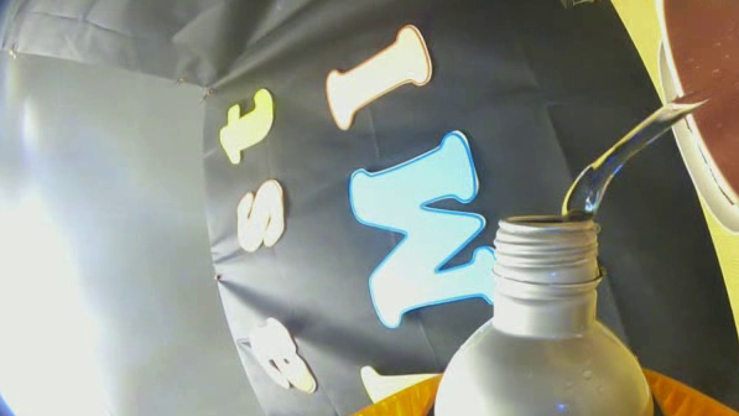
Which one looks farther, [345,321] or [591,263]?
[345,321]

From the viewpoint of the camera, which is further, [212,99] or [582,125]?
[212,99]

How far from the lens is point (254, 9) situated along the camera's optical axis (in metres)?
1.083

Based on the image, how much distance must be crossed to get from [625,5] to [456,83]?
36.5 cm

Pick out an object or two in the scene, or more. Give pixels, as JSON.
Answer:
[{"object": "clear bottle", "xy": [545, 395]}]

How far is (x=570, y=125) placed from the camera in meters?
0.569

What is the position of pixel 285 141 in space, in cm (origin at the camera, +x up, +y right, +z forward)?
(18.9, -22.9, 103.8)

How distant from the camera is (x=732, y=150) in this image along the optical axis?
0.237ft

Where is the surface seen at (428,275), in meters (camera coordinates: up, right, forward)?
(-0.136, 0.102, 0.707)

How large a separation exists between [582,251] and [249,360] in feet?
4.041

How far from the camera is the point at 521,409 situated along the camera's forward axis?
8.0 cm

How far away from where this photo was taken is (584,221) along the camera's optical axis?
0.287 feet

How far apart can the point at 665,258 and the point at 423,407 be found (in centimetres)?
52.4

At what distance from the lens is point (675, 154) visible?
457 millimetres

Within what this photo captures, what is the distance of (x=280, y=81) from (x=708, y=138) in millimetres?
1151

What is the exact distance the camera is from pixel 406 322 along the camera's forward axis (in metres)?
0.736

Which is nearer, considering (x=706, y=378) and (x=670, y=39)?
(x=670, y=39)

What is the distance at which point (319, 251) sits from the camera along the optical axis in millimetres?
904
